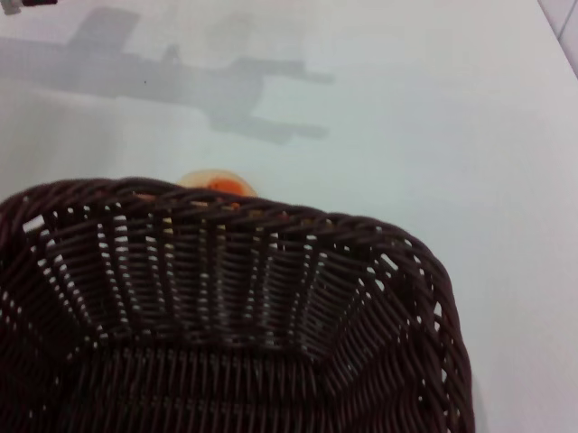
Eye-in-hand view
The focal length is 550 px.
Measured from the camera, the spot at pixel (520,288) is 35.0 centimeters away.
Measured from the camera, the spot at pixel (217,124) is 43.3 centimeters away.
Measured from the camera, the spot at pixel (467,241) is 37.1 centimeters away.
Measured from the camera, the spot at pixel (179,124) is 43.0 centimeters away.
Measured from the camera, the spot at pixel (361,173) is 41.0 centimeters away.
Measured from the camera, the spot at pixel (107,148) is 41.2 centimeters away.
